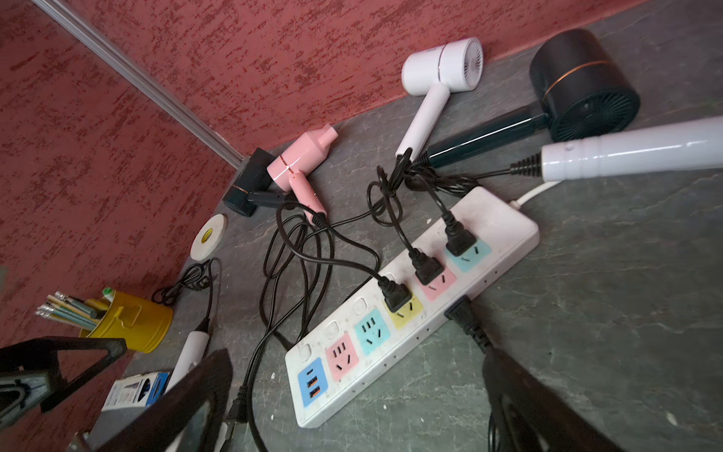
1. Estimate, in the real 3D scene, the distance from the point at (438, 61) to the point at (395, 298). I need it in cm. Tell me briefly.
The point at (438, 61) and the point at (395, 298) sit about 34.2 centimeters from each other.
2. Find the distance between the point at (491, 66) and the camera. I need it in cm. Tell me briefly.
The point at (491, 66) sits 41.2 centimeters from the camera.
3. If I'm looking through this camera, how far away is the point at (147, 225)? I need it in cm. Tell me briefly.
In this image, the depth of the point at (147, 225) is roughly 66.7 centimeters.
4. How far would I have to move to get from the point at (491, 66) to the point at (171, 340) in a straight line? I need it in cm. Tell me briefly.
Measured in 3D, the distance from the point at (491, 66) to the point at (171, 340) is 76.8 centimeters.
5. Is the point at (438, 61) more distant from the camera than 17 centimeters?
Yes.
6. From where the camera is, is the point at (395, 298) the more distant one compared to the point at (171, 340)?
No.
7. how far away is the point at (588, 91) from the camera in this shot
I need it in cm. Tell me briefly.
The point at (588, 91) is at a depth of 23.1 centimeters.
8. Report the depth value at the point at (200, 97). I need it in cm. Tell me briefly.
Relative to the camera, the point at (200, 97) sits at a depth of 69.1 centimeters.
